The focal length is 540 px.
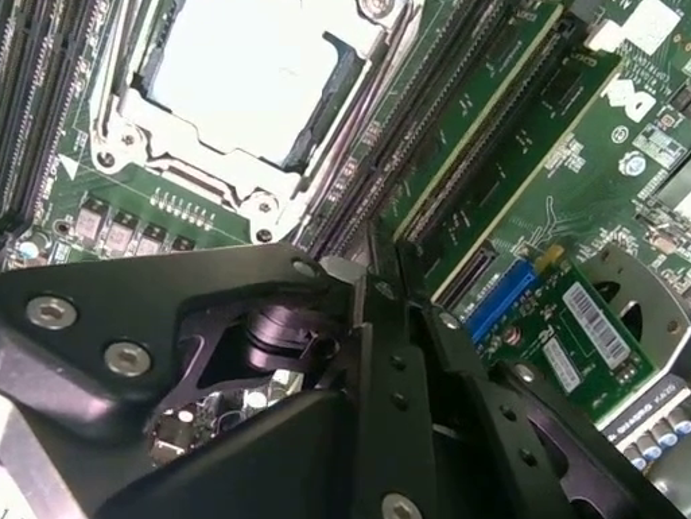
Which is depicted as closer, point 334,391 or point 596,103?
point 334,391

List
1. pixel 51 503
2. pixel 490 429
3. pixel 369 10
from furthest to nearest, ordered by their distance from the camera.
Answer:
1. pixel 369 10
2. pixel 490 429
3. pixel 51 503

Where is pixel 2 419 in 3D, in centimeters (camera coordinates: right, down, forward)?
(-4.5, 2.1, 6.8)

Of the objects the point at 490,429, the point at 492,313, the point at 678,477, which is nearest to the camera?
the point at 490,429

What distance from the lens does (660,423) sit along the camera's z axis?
0.233m

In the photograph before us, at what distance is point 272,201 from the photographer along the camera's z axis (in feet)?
0.574

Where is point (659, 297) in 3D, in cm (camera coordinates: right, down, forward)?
(8.2, 1.0, 13.9)

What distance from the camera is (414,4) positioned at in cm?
14.9

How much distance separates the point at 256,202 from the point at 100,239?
5.9 centimetres

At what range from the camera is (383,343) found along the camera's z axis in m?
0.101

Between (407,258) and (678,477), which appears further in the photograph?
(678,477)

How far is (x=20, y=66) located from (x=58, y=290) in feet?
0.368

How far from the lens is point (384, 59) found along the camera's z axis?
0.508 feet

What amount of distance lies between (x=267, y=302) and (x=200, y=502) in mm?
51

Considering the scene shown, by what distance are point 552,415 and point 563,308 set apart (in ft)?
0.202

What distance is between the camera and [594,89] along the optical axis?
0.436ft

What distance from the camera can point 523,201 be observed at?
18.2cm

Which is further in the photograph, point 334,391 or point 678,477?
point 678,477

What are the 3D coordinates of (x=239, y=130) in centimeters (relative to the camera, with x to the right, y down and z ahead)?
(-3.2, -3.9, 16.1)

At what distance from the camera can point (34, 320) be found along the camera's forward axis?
0.229 feet

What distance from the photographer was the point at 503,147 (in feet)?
0.534

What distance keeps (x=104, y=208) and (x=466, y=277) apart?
126mm

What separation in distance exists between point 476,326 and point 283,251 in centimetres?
10.3
